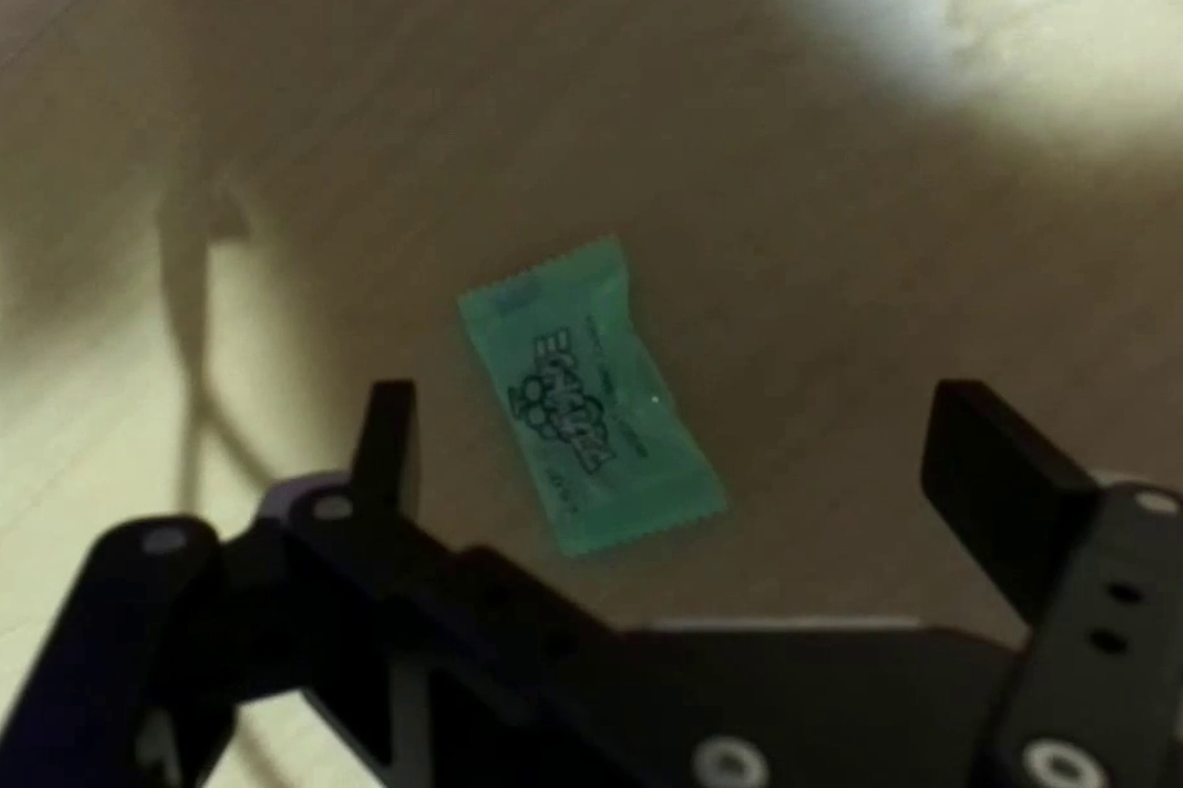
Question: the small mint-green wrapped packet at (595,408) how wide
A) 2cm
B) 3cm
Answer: B

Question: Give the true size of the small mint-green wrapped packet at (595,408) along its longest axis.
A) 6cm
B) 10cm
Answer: A

